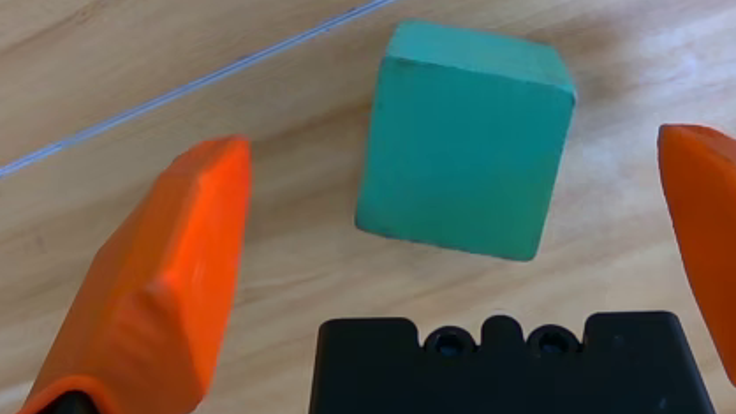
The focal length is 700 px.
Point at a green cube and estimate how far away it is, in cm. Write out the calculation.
Position in the image: (474, 104)
Opposite edges: (371, 122), (558, 157)
Size in pixels = √((558 − 371)² + (157 − 122)²) = 190 px
Real size ≈ 3.9 cm
Depth = focal length × real size ÷ size in pixels = 700 × 3.9 ÷ 190 = 14.4 cm
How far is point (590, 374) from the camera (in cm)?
7.2
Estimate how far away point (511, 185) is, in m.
0.144
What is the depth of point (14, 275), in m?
0.210
